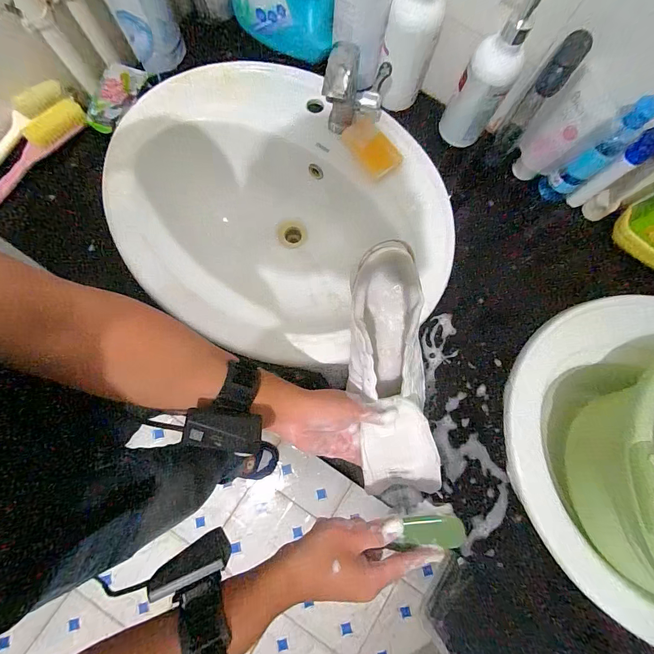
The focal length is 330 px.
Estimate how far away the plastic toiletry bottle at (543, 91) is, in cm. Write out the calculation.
Edges: (587, 30), (491, 155)
Physical size across the view: about 20.9 cm
Size in pixels = sqrt((587 - 491)^2 + (155 - 30)^2) = 158 px
Depth = focal length * physical size / size in pixels = 330 * 20.9 / 158 = 43.7 cm
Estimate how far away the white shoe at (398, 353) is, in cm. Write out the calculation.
Edges: (379, 244), (404, 487)
Physical size across the view: about 29.3 cm
Size in pixels = sqrt((404 - 379)^2 + (487 - 244)^2) = 244 px
Depth = focal length * physical size / size in pixels = 330 * 29.3 / 244 = 39.6 cm
